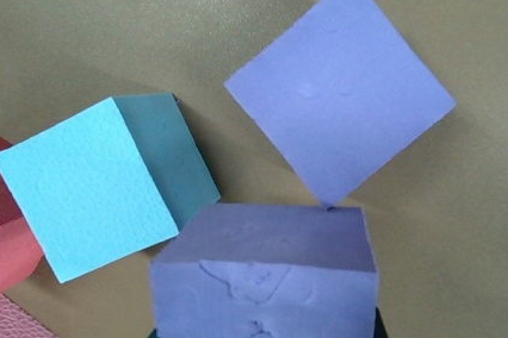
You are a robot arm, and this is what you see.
Prompt: left or right: which way should the blue block near (105, 183) move to be centred horizontally in the shot?
Response: Right

Prompt: Imagine sliding the blue block near (105, 183) to where the purple block near (265, 289) is: how far left/right, up/down and forward/back does it go, by the camera's axes?
Response: Right: 6.8 centimeters, down: 2.6 centimeters, back: 6.3 centimeters

Prompt: Is the blue block near (105, 183) less than 4 centimeters in width? (Y/N)
Response: N

